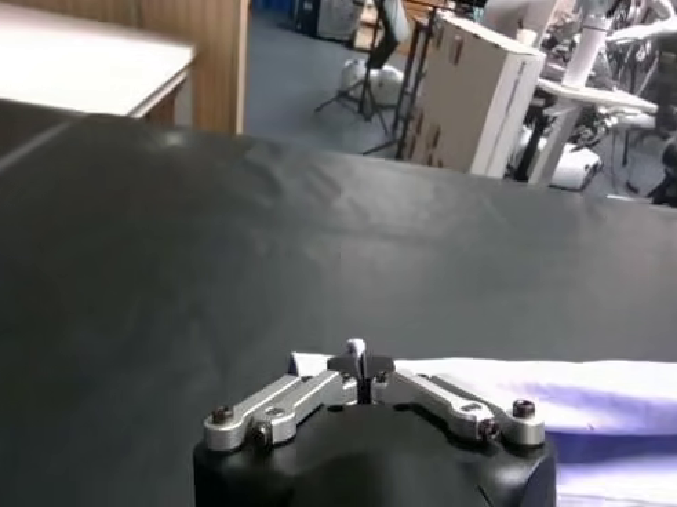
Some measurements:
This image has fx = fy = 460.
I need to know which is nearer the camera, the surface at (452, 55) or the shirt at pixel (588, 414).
The shirt at pixel (588, 414)
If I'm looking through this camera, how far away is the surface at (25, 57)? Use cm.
76.2 cm
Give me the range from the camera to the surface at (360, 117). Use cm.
345.6 cm
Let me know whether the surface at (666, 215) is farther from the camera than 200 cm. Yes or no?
No
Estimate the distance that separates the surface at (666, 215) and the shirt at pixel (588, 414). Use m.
0.508 m
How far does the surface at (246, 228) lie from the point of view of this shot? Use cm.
42.6 cm
